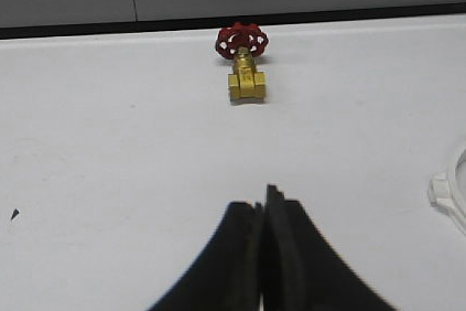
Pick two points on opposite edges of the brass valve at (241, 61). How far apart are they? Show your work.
True size ≈ 7.3 cm
Edge pixels: (241, 24), (241, 98)
Size in pixels = 98 − 24 = 74 px
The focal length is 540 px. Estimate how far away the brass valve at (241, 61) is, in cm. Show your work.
Depth = focal length × true size / size in pixels = 540 × 7.3 / 74 = 53.3 cm
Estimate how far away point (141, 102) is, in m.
0.504
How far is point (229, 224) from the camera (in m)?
0.109
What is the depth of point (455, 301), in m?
0.363
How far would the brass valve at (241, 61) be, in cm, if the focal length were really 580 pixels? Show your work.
Depth = focal length × true size / size in pixels = 580 × 7.3 / 74 = 57.2 cm
